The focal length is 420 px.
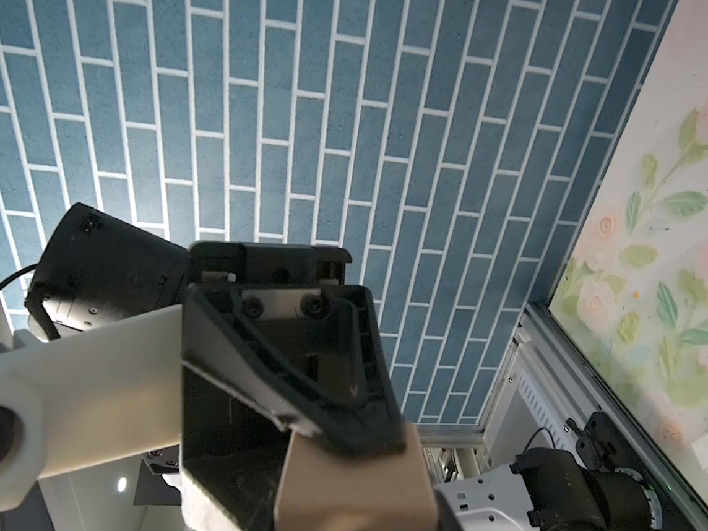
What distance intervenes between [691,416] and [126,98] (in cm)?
68.2

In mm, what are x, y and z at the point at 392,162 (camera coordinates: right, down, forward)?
(51, -128, 557)

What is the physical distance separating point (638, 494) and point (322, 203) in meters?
0.470

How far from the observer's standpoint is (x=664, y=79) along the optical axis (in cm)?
48.2

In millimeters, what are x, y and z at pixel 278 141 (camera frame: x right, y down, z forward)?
(-96, -146, 526)

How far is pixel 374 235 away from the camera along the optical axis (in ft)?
1.982

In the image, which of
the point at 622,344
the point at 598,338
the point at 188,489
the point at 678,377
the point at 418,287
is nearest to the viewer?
the point at 188,489

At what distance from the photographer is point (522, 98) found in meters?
0.537

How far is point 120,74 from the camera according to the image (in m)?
0.471

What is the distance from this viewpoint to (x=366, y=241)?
0.608 meters

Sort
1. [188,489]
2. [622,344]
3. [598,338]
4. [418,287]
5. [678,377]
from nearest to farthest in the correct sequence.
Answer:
[188,489] → [678,377] → [622,344] → [598,338] → [418,287]

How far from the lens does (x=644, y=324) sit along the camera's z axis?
48.0cm

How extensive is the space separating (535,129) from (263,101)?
353 mm

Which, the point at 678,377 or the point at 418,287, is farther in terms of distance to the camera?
the point at 418,287

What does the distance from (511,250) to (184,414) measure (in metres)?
0.598

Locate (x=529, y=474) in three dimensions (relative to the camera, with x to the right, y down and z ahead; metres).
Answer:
(0.179, 0.199, 0.432)

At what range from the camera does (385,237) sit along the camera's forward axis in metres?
0.608

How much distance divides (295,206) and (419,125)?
19.0 cm

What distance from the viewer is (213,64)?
476 millimetres

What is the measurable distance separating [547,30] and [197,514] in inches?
22.67

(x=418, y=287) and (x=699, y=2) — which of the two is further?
(x=418, y=287)

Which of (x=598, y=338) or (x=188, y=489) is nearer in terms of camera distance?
(x=188, y=489)

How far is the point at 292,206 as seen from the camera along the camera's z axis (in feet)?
1.865
